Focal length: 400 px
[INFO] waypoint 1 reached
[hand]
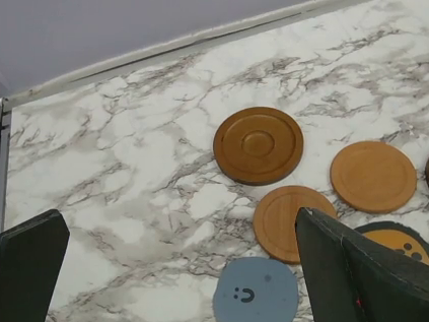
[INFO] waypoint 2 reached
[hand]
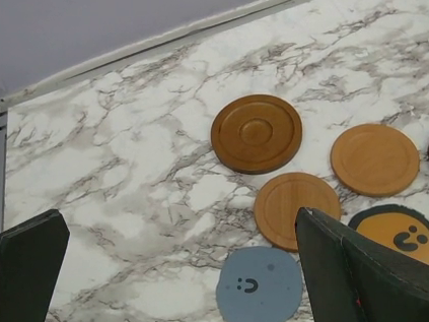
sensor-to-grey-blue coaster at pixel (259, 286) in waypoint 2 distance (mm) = 395
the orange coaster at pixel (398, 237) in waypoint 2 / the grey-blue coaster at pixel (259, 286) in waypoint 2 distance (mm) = 146
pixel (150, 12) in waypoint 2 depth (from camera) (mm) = 595
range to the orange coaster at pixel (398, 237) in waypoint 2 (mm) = 396
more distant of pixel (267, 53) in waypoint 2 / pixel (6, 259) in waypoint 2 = pixel (267, 53) in waypoint 2
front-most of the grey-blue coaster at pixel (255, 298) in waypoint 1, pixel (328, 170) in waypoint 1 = grey-blue coaster at pixel (255, 298) in waypoint 1
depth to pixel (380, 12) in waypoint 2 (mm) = 553
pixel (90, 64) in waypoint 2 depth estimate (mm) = 627
